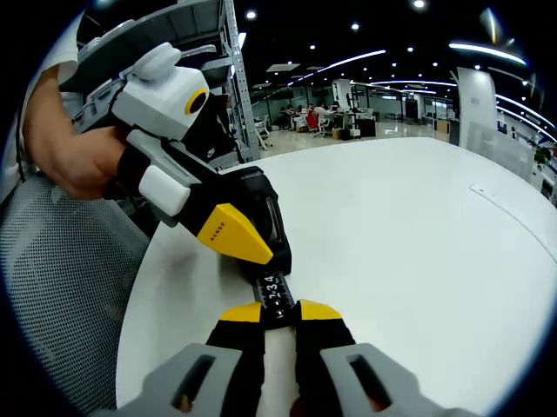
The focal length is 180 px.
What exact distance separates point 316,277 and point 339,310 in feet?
0.125

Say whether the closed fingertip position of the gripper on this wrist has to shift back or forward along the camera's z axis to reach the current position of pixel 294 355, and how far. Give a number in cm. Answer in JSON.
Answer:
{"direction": "back", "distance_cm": 3.1}

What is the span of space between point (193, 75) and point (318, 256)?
19.3 cm

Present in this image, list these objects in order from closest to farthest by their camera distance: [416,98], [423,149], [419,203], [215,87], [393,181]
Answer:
1. [419,203]
2. [393,181]
3. [423,149]
4. [215,87]
5. [416,98]

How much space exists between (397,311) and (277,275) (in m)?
0.101

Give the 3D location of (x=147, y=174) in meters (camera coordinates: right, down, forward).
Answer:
(-0.080, -0.024, 0.087)

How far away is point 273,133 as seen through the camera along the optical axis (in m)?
5.560

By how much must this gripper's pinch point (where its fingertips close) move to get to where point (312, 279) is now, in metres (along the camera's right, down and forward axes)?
(0.023, -0.007, 0.024)

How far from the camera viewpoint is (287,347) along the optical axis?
0.330ft

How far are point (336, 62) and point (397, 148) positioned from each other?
597.9cm

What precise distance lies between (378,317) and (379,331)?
0.038 ft

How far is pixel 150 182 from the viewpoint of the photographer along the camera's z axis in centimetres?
8.8

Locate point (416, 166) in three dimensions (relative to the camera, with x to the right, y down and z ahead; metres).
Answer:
(0.315, -0.114, 0.335)

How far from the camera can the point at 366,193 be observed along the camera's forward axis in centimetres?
26.2

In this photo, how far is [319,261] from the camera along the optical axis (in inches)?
6.48

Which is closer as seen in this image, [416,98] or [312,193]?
[312,193]

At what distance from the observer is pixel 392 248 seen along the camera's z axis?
0.160 meters

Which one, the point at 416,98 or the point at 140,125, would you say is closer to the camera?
the point at 140,125

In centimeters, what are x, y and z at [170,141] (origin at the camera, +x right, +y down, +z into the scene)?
(-10.1, -6.7, 13.6)

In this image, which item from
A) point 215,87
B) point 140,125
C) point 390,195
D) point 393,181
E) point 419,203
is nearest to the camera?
point 140,125

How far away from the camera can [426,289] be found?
0.109 meters

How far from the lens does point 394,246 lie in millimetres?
160

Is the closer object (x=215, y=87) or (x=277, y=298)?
(x=277, y=298)

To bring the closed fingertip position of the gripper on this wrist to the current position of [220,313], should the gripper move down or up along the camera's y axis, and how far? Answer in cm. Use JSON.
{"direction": "down", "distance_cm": 1.9}

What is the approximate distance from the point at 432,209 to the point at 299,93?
21.908 ft

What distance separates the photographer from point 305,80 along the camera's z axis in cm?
512.7

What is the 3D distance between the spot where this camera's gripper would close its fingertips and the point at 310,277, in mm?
34
